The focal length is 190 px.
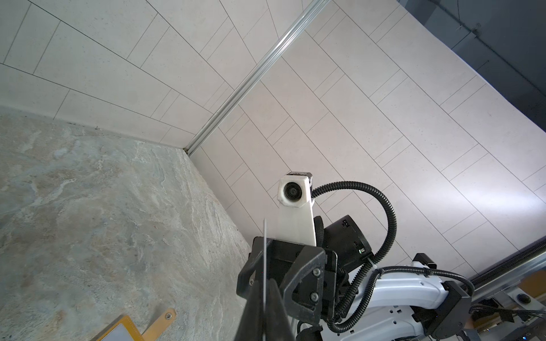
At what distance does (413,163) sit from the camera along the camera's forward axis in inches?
25.85

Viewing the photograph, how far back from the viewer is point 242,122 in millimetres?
841

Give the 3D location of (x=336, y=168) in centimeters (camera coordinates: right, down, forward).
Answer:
(28.2, -4.6, 73.1)

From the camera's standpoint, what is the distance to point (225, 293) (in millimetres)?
507

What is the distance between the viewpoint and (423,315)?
0.330m

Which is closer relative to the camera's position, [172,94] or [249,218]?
[172,94]

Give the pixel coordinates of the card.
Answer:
[264, 259]

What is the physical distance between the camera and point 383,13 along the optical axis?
67.3cm

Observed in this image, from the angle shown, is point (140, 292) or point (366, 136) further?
point (366, 136)

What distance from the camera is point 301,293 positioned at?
0.185 meters

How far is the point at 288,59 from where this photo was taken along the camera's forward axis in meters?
0.775

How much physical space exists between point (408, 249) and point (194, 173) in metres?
0.847

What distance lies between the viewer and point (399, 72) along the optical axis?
2.175ft

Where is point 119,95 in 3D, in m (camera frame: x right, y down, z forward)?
(-0.394, -0.224, 0.525)

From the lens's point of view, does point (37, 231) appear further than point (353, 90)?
No

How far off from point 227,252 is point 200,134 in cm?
51.7

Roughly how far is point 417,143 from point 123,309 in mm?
893

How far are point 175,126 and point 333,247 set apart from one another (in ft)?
2.346
